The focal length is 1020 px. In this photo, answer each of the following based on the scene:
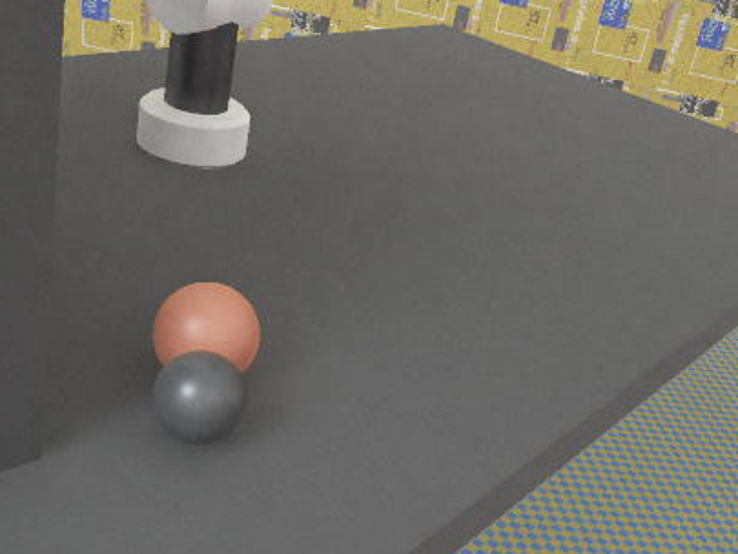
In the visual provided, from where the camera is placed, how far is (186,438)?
42.1 cm

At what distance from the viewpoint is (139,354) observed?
490 mm

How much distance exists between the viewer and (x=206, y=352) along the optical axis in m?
0.428

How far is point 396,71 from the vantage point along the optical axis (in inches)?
41.08

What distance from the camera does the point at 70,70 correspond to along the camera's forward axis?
0.847 m

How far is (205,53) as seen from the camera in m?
0.687

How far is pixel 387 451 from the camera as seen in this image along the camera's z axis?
1.498ft

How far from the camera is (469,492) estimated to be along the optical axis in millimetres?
440
